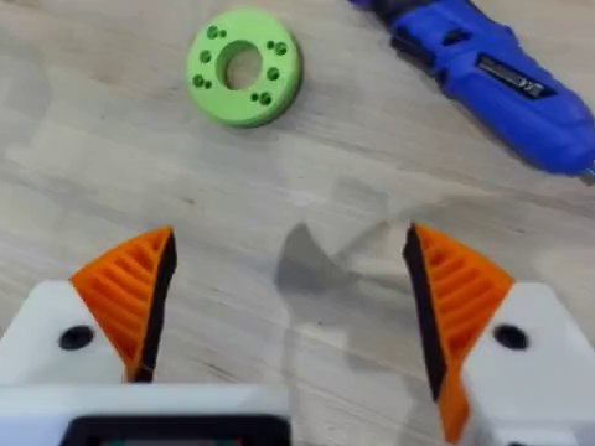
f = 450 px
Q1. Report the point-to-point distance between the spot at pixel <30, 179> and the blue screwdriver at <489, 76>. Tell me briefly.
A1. Roughly 389mm in a straight line.

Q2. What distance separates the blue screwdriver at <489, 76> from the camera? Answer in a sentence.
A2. I'd estimate 282mm.

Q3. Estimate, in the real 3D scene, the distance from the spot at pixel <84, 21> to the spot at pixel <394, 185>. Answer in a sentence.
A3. The distance is about 306mm.

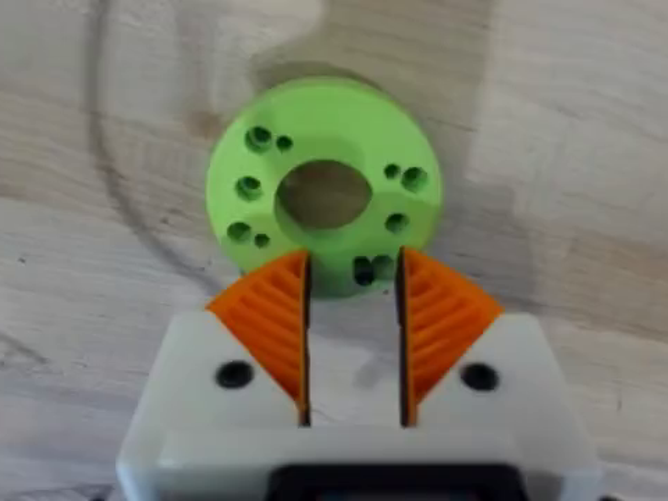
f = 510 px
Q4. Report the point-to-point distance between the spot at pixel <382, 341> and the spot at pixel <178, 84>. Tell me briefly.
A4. Roughly 147mm in a straight line.

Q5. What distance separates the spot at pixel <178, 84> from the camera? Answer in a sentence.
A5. I'd estimate 188mm.

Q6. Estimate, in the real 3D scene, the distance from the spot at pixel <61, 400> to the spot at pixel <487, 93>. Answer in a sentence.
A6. The distance is about 252mm.

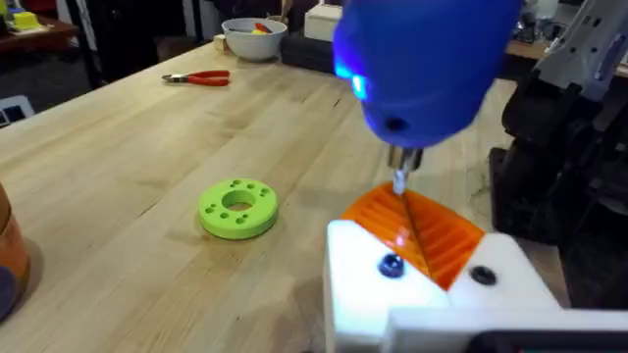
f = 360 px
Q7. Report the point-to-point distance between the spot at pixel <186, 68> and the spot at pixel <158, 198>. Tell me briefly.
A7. Roughly 461mm in a straight line.

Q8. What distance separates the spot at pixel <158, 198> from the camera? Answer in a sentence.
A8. I'd estimate 429mm.

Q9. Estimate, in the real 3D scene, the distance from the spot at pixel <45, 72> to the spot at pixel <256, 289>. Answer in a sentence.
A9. The distance is about 3535mm.

